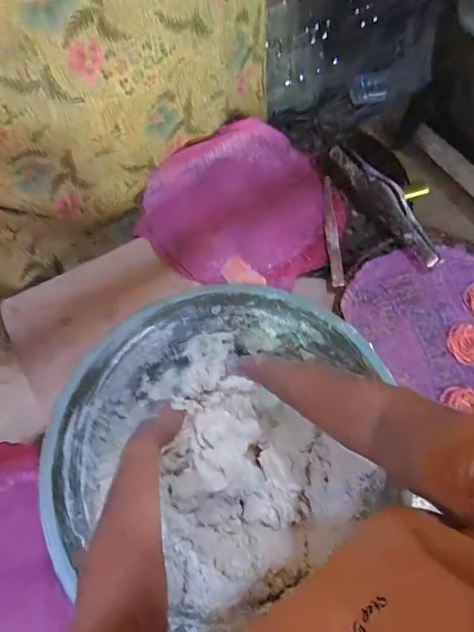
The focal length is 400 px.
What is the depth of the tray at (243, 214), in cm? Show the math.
Edge pixels: (142, 203), (323, 203)
Actual size: about 35.0 cm
Size in the image = 323 - 142 = 181 px
Distance from the camera = focal length * actual size / size in the image = 400 * 35.0 / 181 = 77.3 cm
